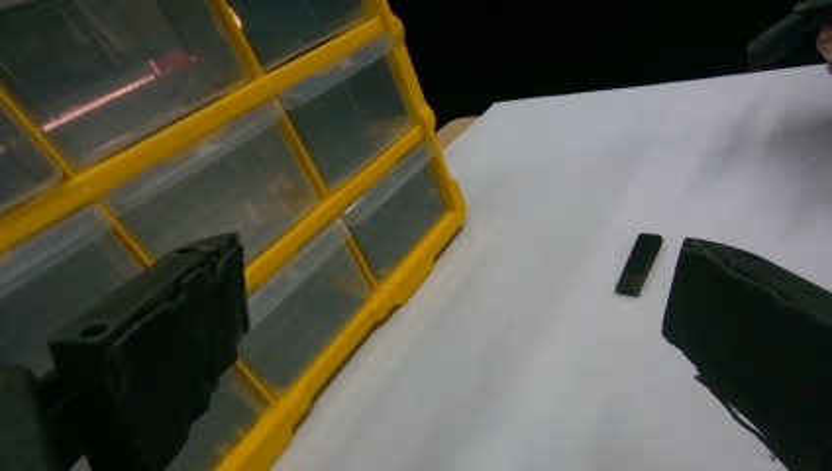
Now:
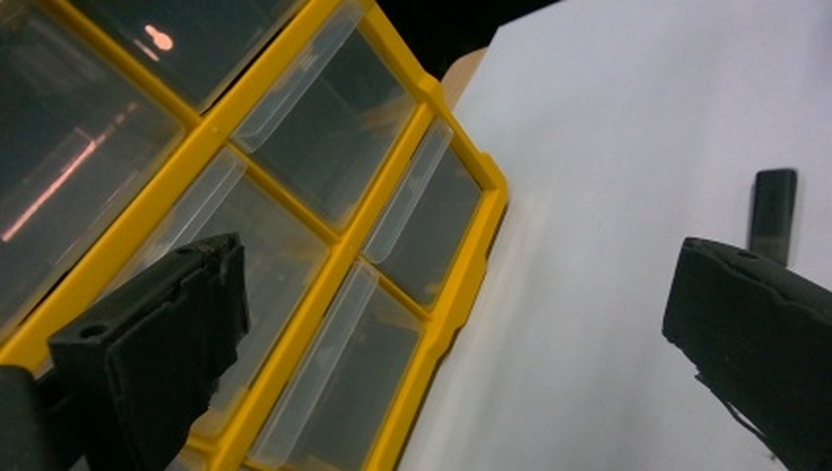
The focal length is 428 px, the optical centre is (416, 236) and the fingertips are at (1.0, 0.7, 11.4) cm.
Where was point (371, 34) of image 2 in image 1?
[394, 63]
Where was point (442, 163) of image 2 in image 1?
[420, 173]
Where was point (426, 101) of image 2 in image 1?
[420, 124]
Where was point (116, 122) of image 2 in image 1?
[190, 60]
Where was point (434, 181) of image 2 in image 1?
[410, 183]
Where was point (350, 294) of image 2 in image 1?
[324, 241]
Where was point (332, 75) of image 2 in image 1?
[358, 81]
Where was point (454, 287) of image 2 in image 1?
[403, 272]
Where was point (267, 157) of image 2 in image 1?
[297, 118]
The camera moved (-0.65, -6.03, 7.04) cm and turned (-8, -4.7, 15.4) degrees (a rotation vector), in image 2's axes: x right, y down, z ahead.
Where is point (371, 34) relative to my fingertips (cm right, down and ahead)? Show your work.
Match in image 1: (394, 63)
Lens distortion: small
With the camera's turn undone = (394, 63) rotated by (8, 4.7, -15.4) degrees = (372, -1)
Disparity in y = -1 - 34 = -35 px
Pixels from centre = -1 - 236 = -237 px
Depth = (focal length * move down - pixels from centre * move ahead) / disparity = (428 * (-6.03) - (-237) * 7.04) / (-35) = (-2580.84 - (-1668.48)) / (-35) = -912.36 / (-35) = 26.1 cm
Right of the camera = (x - centre x) * depth / focal length = (371 - 416) * 26.1 / 428 = -2.7 cm
Down from the camera = (y - centre y) * depth / focal length = (34 - 236) * 26.1 / 428 = -12.3 cm
Offset = (right, down, depth) - fingertips = (-2.7, -12.3, 26.1) - (1.0, 0.7, 11.4) = (-3.7, -13.0, 14.7) cm
If I closed now, would that point be between the fingertips? no
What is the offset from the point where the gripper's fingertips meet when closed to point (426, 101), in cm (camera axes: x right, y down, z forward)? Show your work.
Match in image 1: (420, 124)
Lens distortion: small
With the camera's turn undone = (420, 124) rotated by (8, 4.7, -15.4) degrees = (416, 56)
Disparity in y = 56 - 101 = -45 px
Pixels from centre = 56 - 236 = -180 px
Depth = (focal length * move down - pixels from centre * move ahead) / disparity = (428 * (-6.03) - (-180) * 7.04) / (-45) = (-2580.84 - (-1267.2)) / (-45) = -1313.64 / (-45) = 29.2 cm
Right of the camera = (x - centre x) * depth / focal length = (426 - 416) * 29.2 / 428 = 0.7 cm
Down from the camera = (y - centre y) * depth / focal length = (101 - 236) * 29.2 / 428 = -9.2 cm
Offset = (right, down, depth) - fingertips = (0.7, -9.2, 29.2) - (1.0, 0.7, 11.4) = (-0.3, -9.9, 17.8) cm
If I closed now, would that point be between the fingertips? no
